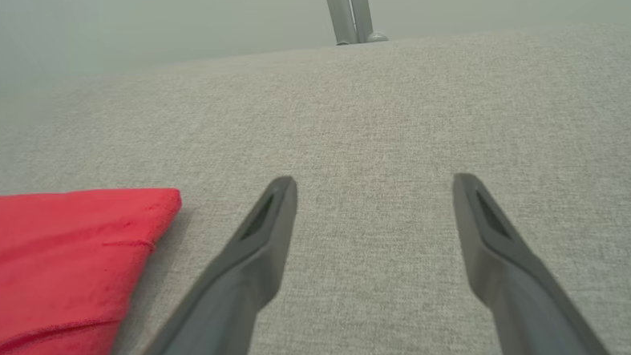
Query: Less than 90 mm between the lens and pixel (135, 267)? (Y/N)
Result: N
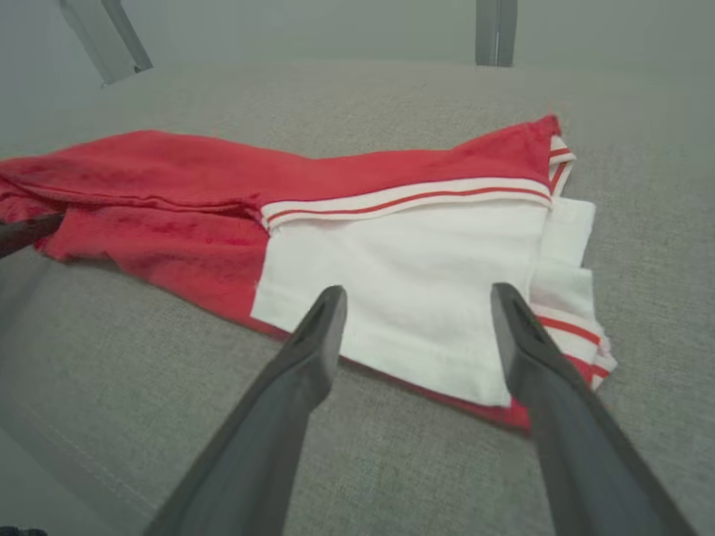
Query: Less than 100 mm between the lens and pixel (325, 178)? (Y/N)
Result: N
